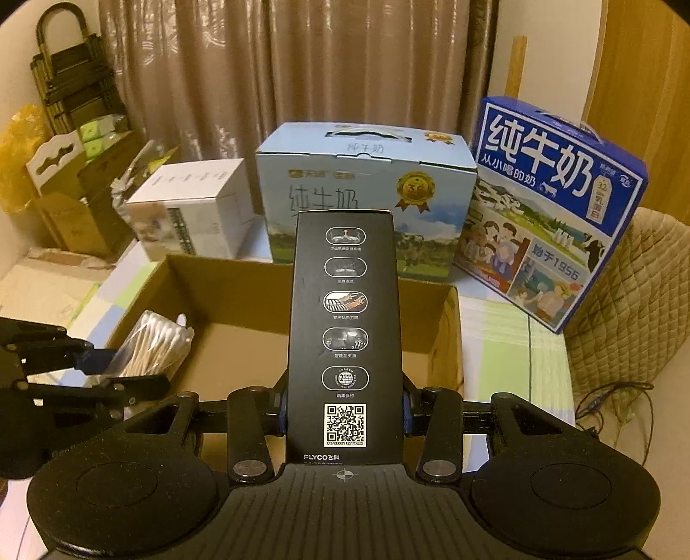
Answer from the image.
Q: what depth is the black carton near (345, 332) at
Give it in cm. Just the number.
A: 11.6
Q: What's the camera depth reading for the spot at pixel (312, 113), in cm? Just the number.
A: 119.9
Q: Give me the direct distance from the spot at pixel (343, 287) to the black carton near (345, 332). Give it in cm. Just the number.
A: 1.7
Q: Measure the spot at pixel (563, 67) to the spot at pixel (362, 256), straight line. Give it in cm. Just the number.
A: 55.7
Q: Work out how far the spot at pixel (267, 296) is from the spot at pixel (484, 297). Give it in cm. Just the number.
A: 32.2
Q: Depth estimate for the spot at pixel (267, 296), please. Give it in cm. Just the number.
A: 36.6
Q: What's the range from the camera to the spot at pixel (362, 256), in cm? Just the number.
A: 12.6
